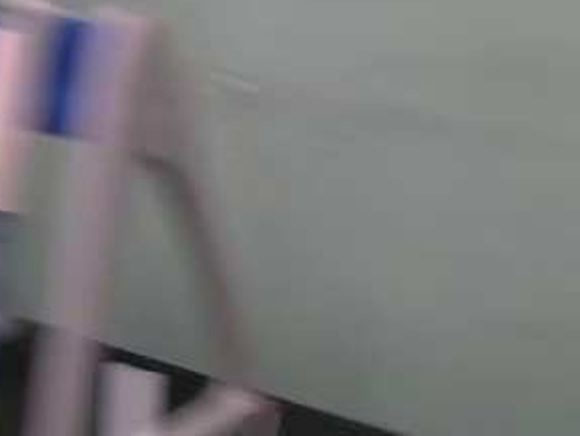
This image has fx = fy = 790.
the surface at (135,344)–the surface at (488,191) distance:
56.3 cm.
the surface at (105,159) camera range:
42.9 cm.
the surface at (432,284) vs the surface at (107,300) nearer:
The surface at (432,284).
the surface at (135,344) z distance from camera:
109.1 cm.
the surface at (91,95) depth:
45.8 cm.
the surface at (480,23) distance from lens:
69.3 cm.
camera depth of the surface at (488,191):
72.7 cm.
